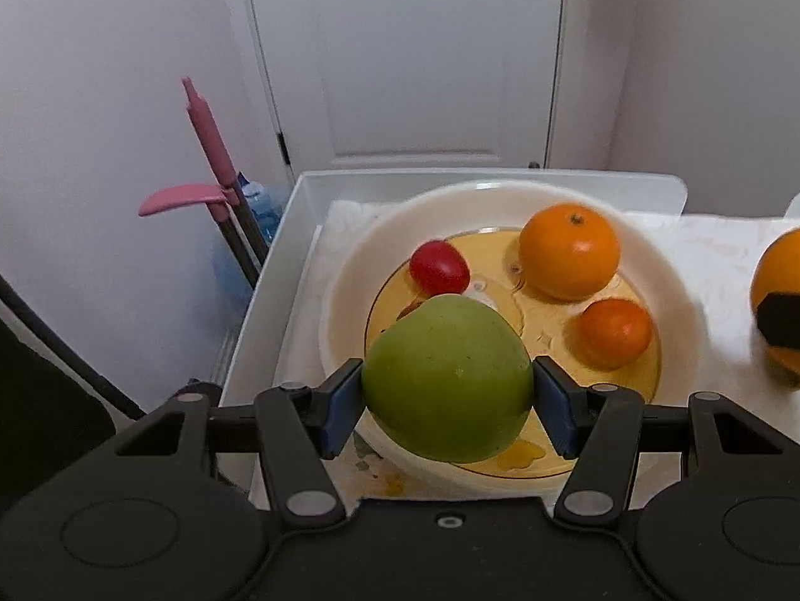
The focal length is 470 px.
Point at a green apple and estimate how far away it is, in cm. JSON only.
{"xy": [448, 378], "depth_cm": 12.1}
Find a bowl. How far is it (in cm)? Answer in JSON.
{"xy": [482, 204], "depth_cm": 29.7}
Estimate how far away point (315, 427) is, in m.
0.101
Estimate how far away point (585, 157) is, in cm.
131.1
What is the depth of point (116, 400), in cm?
38.1
